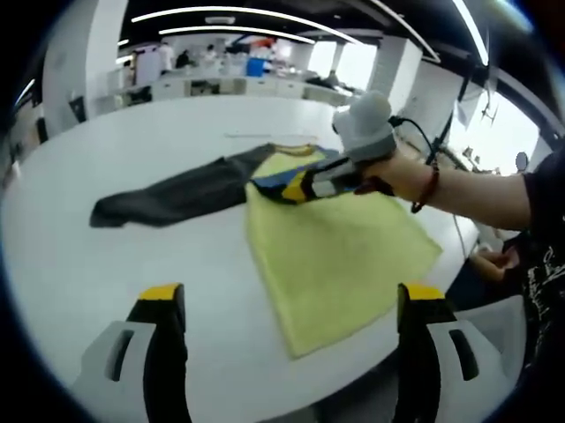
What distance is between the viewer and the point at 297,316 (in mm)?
184

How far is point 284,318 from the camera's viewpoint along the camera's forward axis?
0.18 metres

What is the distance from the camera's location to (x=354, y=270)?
244 mm

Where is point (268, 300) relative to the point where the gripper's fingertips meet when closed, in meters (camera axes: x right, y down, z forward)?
(-0.021, 0.053, 0.068)

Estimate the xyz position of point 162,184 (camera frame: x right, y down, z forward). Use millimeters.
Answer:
(-230, -44, 283)

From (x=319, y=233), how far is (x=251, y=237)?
10.1 cm

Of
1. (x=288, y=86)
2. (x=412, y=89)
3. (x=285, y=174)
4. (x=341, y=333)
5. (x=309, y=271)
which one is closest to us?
(x=341, y=333)

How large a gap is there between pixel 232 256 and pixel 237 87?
2.83 metres

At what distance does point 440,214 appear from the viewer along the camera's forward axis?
424 millimetres

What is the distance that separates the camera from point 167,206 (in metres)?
0.25

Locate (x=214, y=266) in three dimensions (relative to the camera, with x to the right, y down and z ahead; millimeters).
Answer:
(-90, 70, 208)

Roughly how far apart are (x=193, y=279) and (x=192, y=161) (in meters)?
0.26

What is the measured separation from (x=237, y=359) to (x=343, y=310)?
13.5 centimetres

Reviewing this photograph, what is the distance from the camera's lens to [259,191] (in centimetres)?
32.0

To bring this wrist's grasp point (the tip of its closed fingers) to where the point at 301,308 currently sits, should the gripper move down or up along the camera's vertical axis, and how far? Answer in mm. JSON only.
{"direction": "down", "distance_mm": 64}

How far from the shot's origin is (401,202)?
1.342ft

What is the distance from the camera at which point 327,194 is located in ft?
0.80

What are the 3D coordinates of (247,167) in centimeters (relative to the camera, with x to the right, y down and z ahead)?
(-8.4, -8.2, 36.6)

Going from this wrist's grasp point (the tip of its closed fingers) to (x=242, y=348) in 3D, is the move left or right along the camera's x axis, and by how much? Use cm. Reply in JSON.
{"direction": "left", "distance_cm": 4.5}

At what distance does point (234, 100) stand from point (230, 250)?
2.670 ft

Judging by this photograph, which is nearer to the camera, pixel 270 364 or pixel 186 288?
pixel 270 364

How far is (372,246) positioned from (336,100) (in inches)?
113.89

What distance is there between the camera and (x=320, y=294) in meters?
0.21

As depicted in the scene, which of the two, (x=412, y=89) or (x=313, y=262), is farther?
(x=412, y=89)

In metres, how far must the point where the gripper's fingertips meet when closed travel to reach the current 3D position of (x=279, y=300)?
0.09

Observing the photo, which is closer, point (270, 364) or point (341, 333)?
point (270, 364)

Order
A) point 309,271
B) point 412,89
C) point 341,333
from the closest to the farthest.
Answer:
1. point 341,333
2. point 309,271
3. point 412,89
